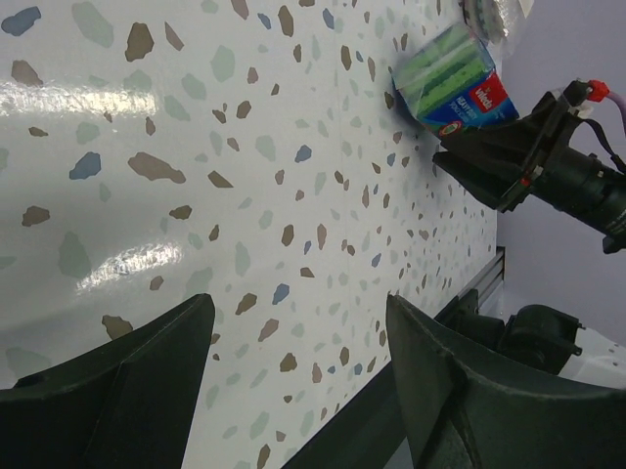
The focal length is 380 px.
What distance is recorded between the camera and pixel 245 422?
258 millimetres

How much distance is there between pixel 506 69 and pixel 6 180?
76.5cm

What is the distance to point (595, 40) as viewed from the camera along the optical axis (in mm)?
611

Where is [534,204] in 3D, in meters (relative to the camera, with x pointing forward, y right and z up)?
(0.721, 0.410, 0.063)

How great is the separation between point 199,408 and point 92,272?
0.350 ft

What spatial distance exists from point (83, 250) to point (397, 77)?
0.31m

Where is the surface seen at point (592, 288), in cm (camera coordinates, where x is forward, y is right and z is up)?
(70.1, 50.7, -9.5)

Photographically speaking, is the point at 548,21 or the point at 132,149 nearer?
the point at 132,149

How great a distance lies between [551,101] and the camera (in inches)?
14.58

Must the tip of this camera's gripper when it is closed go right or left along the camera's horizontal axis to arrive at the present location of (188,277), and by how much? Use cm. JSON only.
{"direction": "left", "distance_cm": 6.5}

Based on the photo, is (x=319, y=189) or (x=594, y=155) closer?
(x=319, y=189)

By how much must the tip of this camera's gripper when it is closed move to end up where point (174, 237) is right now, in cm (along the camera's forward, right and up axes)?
(5.6, -7.0, 2.4)

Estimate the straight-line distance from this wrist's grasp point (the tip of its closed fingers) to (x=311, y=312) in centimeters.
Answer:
16.0

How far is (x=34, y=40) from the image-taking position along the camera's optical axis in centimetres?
14.9

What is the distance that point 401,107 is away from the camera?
0.39 metres

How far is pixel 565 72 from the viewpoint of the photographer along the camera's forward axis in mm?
641

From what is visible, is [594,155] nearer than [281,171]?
No

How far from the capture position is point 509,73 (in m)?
0.69

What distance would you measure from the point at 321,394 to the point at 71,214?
241mm

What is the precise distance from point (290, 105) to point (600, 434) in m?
0.25

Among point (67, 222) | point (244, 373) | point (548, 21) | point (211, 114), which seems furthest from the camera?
point (548, 21)

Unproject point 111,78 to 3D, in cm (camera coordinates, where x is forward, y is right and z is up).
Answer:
(17.2, -9.5, 7.2)

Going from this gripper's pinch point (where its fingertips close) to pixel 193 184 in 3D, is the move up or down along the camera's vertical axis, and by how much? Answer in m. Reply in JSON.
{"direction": "up", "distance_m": 0.054}

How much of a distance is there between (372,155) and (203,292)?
0.21 metres

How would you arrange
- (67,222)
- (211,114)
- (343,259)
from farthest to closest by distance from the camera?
(343,259) → (211,114) → (67,222)

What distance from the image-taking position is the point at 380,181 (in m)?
0.37

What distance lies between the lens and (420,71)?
34.6 centimetres
